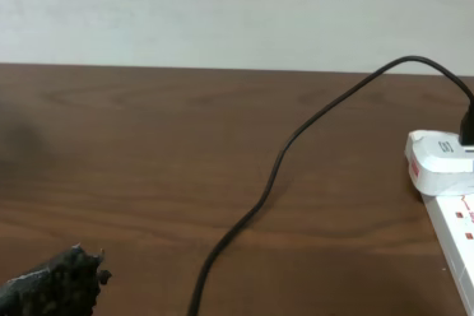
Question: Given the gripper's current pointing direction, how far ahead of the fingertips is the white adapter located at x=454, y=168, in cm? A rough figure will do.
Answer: 22 cm

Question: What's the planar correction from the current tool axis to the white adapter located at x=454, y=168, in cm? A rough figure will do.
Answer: right by 13 cm, down by 9 cm

